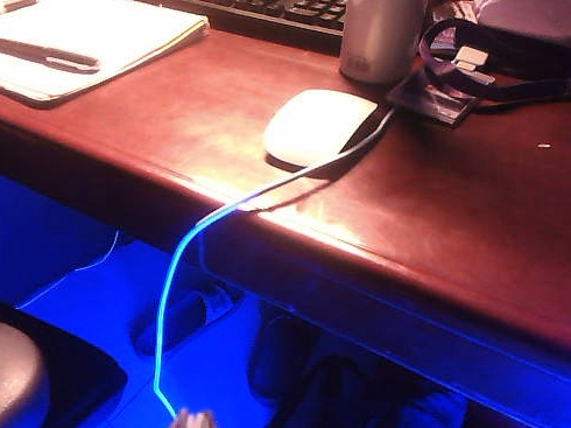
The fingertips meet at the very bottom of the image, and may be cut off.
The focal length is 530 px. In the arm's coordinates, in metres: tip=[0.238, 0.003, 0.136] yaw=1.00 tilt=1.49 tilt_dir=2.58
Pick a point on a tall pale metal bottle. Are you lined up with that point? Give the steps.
Tall pale metal bottle: pixel (388, 2)
Going straight down, the gripper lands: below the image
Error right in the image: about 0.117 m
Error up in the image: about 0.391 m
Image right, in the arm's axes = (cos(yaw), sin(yaw)) = (cos(1.00), sin(1.00)) = (0.540, 0.841)
Image up, in the arm's axes = (-sin(yaw), cos(yaw)) = (-0.841, 0.540)
Move = error right * image right + error up * image up = 0.117 * (0.540, 0.841) + 0.391 * (-0.841, 0.540) = (-0.266, 0.310) m
Target = tip + move = (0.238, 0.003) + (-0.266, 0.310) = (-0.028, 0.313) m
Distance to move = sqrt((-0.266)^2 + 0.310^2) = 0.408 m
Lined up (within 0.02 m)? 0.408 >= 0.02, so no
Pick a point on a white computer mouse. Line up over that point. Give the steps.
White computer mouse: pixel (318, 128)
Going straight down, the gripper lands: below the image
Error right in the image: about 0.056 m
Error up in the image: about 0.289 m
Image right, in the arm's axes = (cos(yaw), sin(yaw)) = (cos(1.00), sin(1.00)) = (0.540, 0.841)
Image up, in the arm's axes = (-sin(yaw), cos(yaw)) = (-0.841, 0.540)
Move = error right * image right + error up * image up = 0.056 * (0.540, 0.841) + 0.289 * (-0.841, 0.540) = (-0.213, 0.203) m
Target = tip + move = (0.238, 0.003) + (-0.213, 0.203) = (0.025, 0.206) m
Distance to move = sqrt((-0.213)^2 + 0.203^2) = 0.294 m
Lined up before the move (within 0.02 m)? 0.294 >= 0.02, so no
